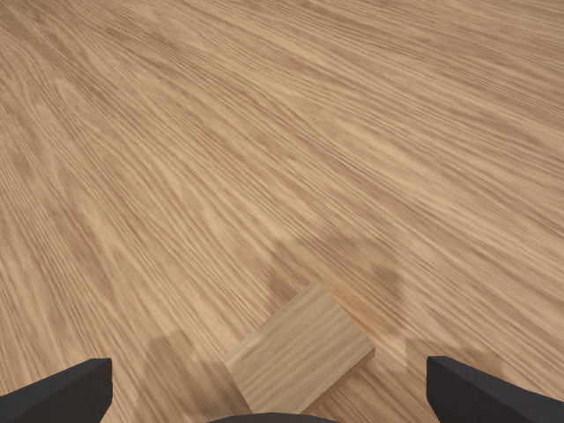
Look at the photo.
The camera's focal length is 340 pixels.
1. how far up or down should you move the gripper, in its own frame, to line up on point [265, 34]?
0.198 metres up
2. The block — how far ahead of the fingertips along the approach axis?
0.014 metres
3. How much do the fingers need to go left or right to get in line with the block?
0.011 metres to the right
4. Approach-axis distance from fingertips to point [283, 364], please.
0.014 metres
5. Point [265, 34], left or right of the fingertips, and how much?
0.005 metres to the left
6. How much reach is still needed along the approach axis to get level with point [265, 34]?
0.177 metres
